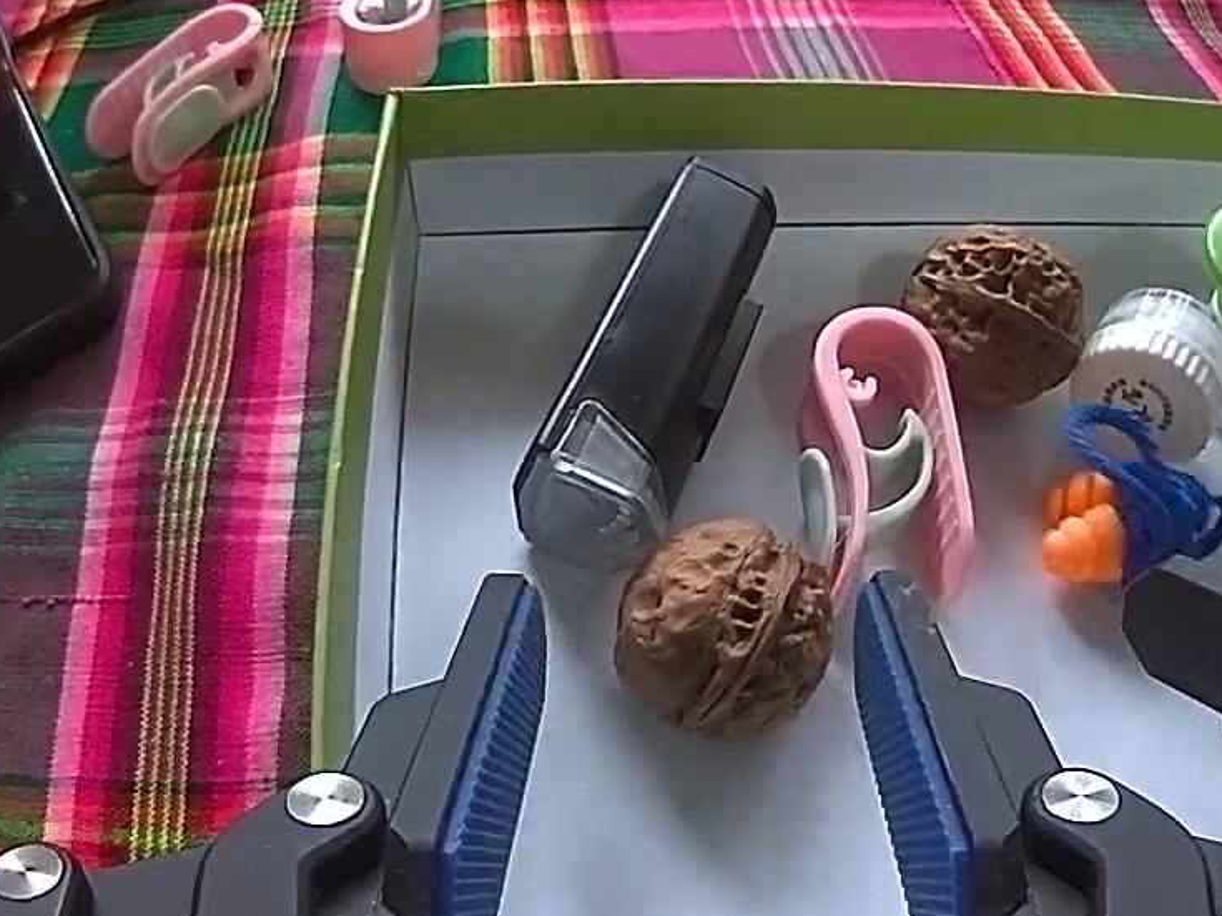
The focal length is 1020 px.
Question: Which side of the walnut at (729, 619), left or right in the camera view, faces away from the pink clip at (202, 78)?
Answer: right

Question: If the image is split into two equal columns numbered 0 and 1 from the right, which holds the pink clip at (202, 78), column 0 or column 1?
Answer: column 1

